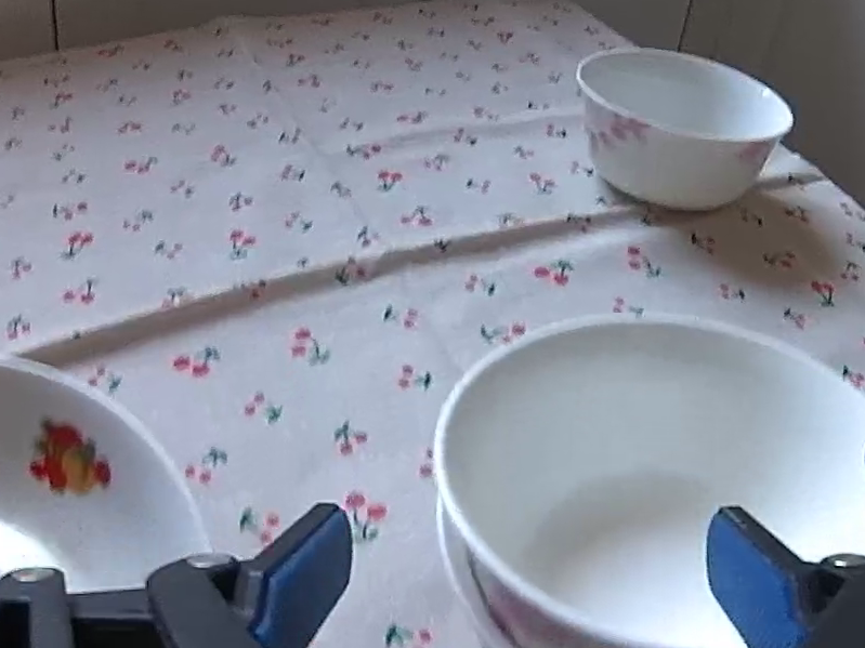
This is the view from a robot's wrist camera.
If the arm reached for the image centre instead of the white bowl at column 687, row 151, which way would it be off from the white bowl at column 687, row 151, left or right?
Left.

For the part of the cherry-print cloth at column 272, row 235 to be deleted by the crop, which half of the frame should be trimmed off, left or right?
Left.

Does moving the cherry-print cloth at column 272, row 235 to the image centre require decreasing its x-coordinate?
No.

